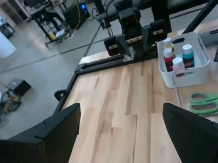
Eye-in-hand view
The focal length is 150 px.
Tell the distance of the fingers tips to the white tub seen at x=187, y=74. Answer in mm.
About 396 millimetres from the white tub seen at x=187, y=74.

